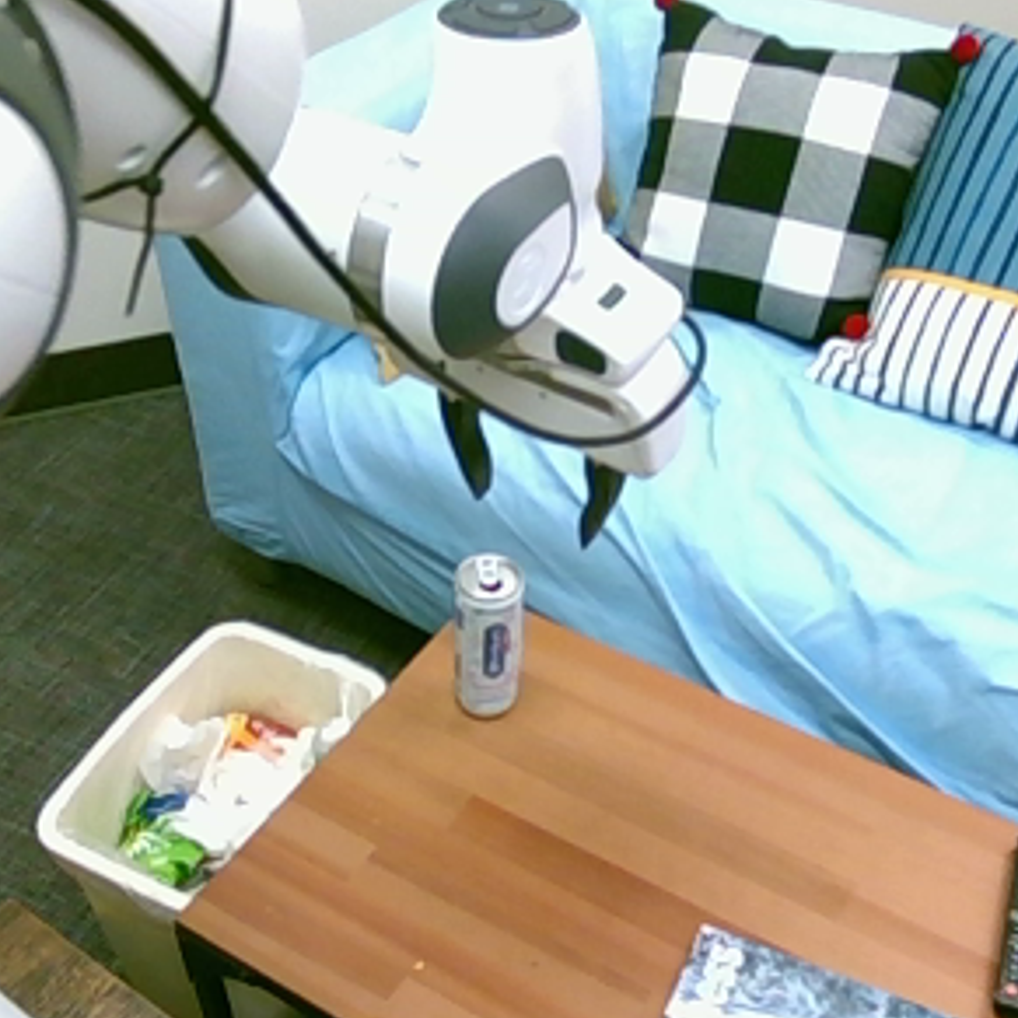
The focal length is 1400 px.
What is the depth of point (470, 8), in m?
0.64
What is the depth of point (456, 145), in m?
0.62
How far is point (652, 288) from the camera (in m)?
0.75
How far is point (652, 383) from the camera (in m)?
0.75
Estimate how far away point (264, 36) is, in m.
0.42
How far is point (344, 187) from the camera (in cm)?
63.4
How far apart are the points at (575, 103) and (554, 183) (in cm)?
4.4
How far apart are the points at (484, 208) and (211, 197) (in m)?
0.21
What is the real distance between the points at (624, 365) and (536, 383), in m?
0.09
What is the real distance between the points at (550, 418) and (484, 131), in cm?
21.3
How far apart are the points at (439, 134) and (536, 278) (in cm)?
7.8
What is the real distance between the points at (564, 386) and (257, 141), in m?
0.38
